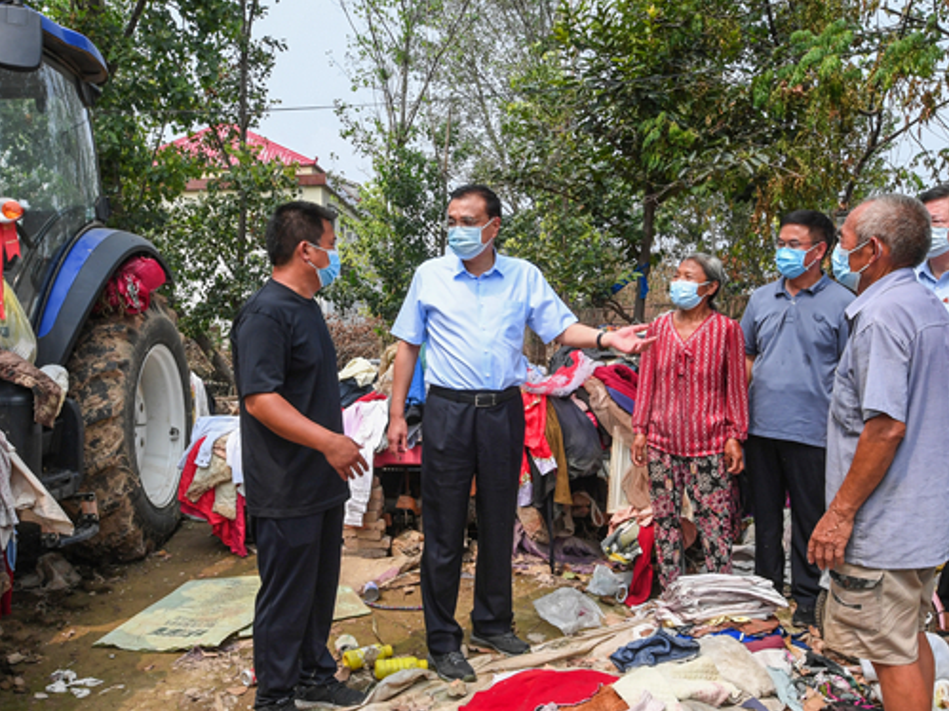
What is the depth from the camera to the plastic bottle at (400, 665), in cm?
379.7
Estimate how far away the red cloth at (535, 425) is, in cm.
514.1
